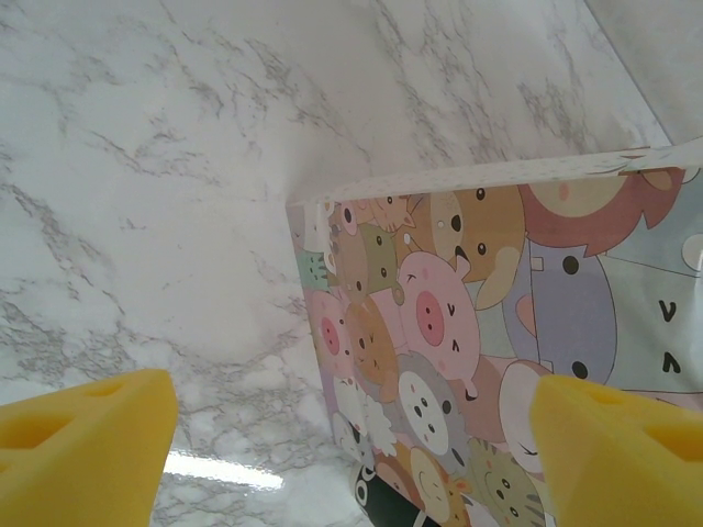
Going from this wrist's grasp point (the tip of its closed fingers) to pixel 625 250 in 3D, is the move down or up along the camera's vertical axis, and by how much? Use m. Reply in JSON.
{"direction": "up", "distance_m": 0.033}

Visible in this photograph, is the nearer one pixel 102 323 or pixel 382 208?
pixel 382 208

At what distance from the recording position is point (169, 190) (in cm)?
28.3

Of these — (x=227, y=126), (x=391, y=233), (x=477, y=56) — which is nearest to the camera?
(x=391, y=233)

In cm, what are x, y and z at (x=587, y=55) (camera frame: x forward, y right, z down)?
(54.1, 30.4, -26.5)

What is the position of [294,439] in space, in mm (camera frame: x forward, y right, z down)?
(349, -45, 145)

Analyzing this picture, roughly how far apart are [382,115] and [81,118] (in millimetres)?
228

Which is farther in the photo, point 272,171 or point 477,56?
point 477,56

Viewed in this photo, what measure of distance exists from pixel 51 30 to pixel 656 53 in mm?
709

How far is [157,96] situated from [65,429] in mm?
260

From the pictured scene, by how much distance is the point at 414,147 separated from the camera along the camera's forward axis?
0.395 m

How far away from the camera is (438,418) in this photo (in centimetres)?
22.3

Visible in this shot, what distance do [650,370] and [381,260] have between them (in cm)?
13.5

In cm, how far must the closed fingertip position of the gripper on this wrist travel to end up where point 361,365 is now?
19.5

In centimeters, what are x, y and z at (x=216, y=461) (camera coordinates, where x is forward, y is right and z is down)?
(31.4, -9.8, 14.7)

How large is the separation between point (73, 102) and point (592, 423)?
0.298m

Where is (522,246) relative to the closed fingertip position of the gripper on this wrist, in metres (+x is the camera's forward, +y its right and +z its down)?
(0.058, 0.061, -0.036)

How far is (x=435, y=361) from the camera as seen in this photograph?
212mm

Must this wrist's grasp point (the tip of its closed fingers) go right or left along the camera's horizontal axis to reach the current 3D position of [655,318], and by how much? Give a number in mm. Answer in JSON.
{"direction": "right", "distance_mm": 85}

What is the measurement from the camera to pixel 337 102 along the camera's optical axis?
34.8 centimetres

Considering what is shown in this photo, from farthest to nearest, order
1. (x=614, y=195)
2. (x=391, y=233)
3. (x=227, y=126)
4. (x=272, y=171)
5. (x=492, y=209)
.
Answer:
(x=272, y=171)
(x=227, y=126)
(x=391, y=233)
(x=492, y=209)
(x=614, y=195)

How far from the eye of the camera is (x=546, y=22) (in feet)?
1.609

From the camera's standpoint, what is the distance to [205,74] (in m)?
0.290

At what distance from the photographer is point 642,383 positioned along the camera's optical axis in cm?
12.6

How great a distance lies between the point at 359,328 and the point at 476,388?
10.0 centimetres

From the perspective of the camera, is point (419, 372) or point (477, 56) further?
point (477, 56)

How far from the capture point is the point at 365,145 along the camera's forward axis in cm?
36.6
